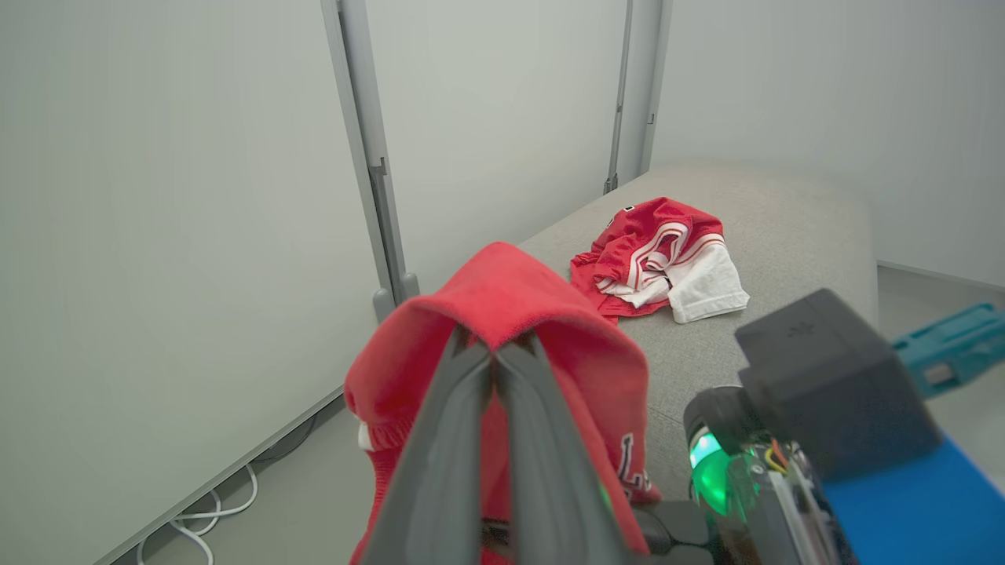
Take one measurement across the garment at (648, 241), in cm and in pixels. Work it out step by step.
Real size ~ 14.2 cm
Edges: (639, 204), (664, 305)
Size in the image = sqrt((664 - 639)**2 + (305 - 204)**2) = 104 px
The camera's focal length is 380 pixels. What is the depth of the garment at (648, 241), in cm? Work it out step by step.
Distance from the camera = focal length * real size / size in the image = 380 * 14.2 / 104 = 51.9 cm
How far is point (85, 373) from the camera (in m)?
0.448
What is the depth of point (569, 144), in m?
1.243
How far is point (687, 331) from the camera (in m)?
0.455
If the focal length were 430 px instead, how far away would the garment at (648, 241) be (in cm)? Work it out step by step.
Distance from the camera = focal length * real size / size in the image = 430 * 14.2 / 104 = 58.7 cm
